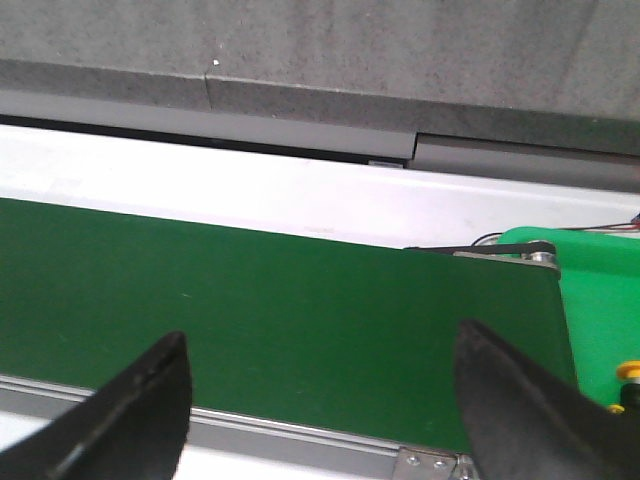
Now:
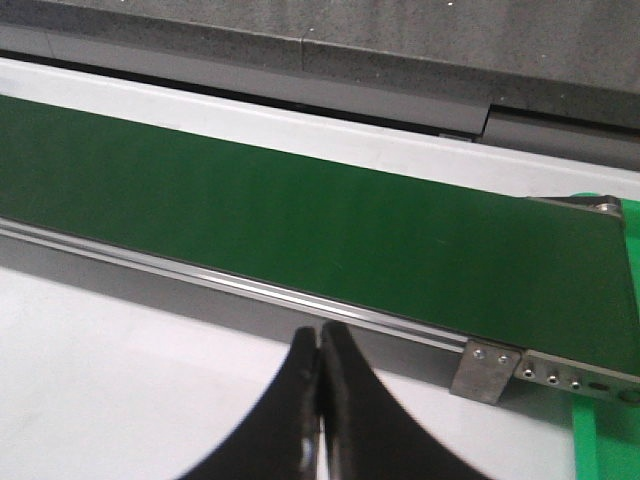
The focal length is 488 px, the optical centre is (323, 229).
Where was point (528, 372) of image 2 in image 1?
[466, 478]
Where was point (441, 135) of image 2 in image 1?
[370, 163]
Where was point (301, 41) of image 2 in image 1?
[204, 78]
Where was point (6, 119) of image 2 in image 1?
out of view
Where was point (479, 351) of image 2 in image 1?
[413, 458]
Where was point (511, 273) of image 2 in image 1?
[443, 354]
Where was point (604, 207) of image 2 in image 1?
[538, 256]
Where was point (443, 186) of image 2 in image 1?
[367, 248]
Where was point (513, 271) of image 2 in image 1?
[445, 351]
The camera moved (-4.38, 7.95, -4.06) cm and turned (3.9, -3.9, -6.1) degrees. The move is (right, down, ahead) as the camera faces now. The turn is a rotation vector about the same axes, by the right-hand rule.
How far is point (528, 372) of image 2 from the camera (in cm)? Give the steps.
Same point in image 1: (466, 478)
Lens distortion: small
Corrected for the turn = (466, 478) rotated by (-3.9, 3.9, 6.1) degrees = (478, 544)
Shift in y = 544 − 372 = 172 px
Pixels from centre = 544 − 229 = 315 px
Depth = (focal length × move down − pixels from centre × move ahead) ÷ shift = (488 × 7.95 − 315 × (-4.06)) ÷ 172 = (3879.6 − (-1278.9)) ÷ 172 = 5158.5 ÷ 172 = 30.0 cm
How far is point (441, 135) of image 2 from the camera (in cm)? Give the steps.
Same point in image 1: (370, 163)
Lens distortion: small
Corrected for the turn = (370, 163) rotated by (-3.9, 3.9, 6.1) degrees = (408, 203)
Shift in y = 203 − 135 = 68 px
Pixels from centre = 203 − 229 = -26 px
Depth = (focal length × move down − pixels from centre × move ahead) ÷ shift = (488 × 7.95 − (-26) × (-4.06)) ÷ 68 = (3879.6 − 105.56) ÷ 68 = 3774.04 ÷ 68 = 55.5 cm
